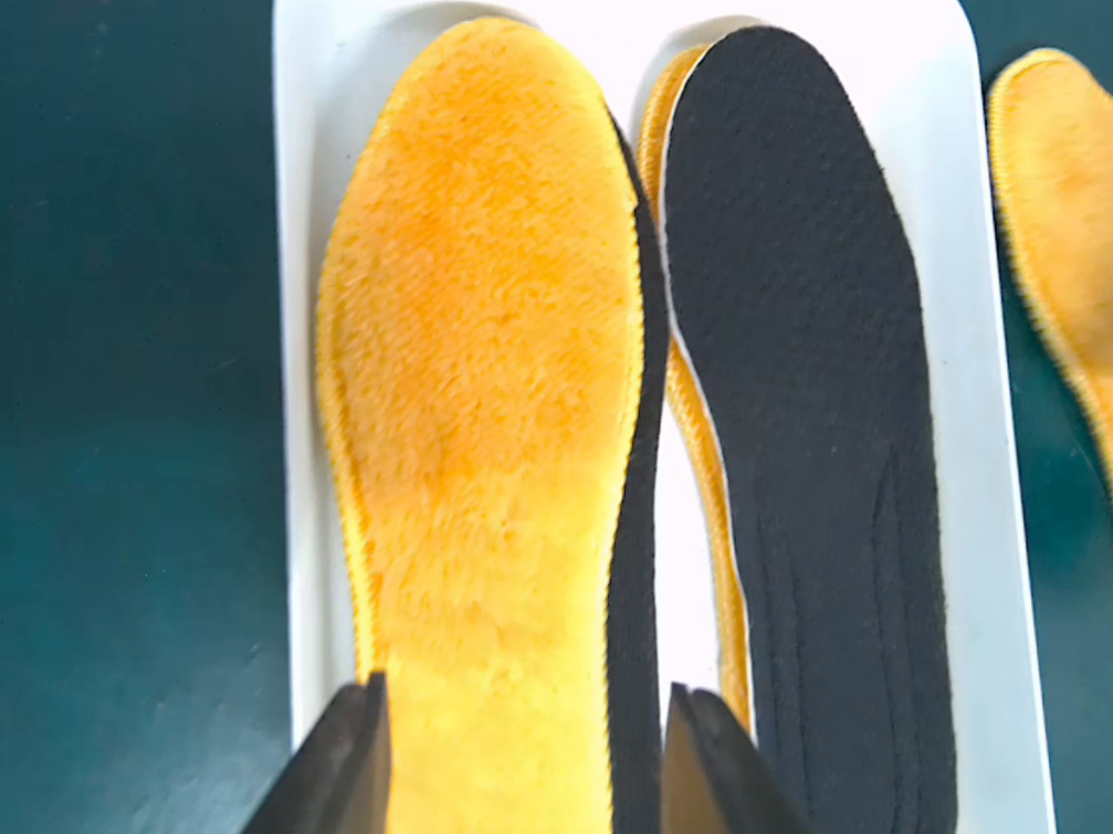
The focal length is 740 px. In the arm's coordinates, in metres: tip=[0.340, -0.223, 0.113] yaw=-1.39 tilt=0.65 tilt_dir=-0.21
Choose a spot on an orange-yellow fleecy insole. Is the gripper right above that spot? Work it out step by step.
Orange-yellow fleecy insole: pixel (481, 320)
Going straight down, the gripper lands at: (446, 600)
Offset right in the image ≈ 0.007 m
Offset up in the image ≈ 0.059 m
Image right, in the arm's axes = (cos(yaw), sin(yaw)) = (cos(-1.39), sin(-1.39)) = (0.180, -0.984)
Image up, in the arm's axes = (-sin(yaw), cos(yaw)) = (0.984, 0.180)
Move = offset right × image right + offset up × image up = 0.007 × (0.180, -0.984) + 0.059 × (0.984, 0.180) = (0.059, 0.004) m
Goal = tip + move = (0.340, -0.223) + (0.059, 0.004) = (0.399, -0.219) m
Distance to move = √(0.059² + 0.004²) = 0.059 m
Lined up (within 0.02 m)? 0.059 ≥ 0.02, so no
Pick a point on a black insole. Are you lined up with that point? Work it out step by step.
Black insole: pixel (783, 233)
Going straight down, the gripper lands at: (446, 600)
Offset right in the image ≈ 0.093 m
Offset up in the image ≈ 0.084 m
Image right, in the arm's axes = (cos(yaw), sin(yaw)) = (cos(-1.39), sin(-1.39)) = (0.180, -0.984)
Image up, in the arm's axes = (-sin(yaw), cos(yaw)) = (0.984, 0.180)
Move = offset right × image right + offset up × image up = 0.093 × (0.180, -0.984) + 0.084 × (0.984, 0.180) = (0.099, -0.076) m
Goal = tip + move = (0.340, -0.223) + (0.099, -0.076) = (0.439, -0.299) m
Distance to move = √(0.099² + (-0.076)²) = 0.125 m
Lined up (within 0.02 m)? 0.125 ≥ 0.02, so no
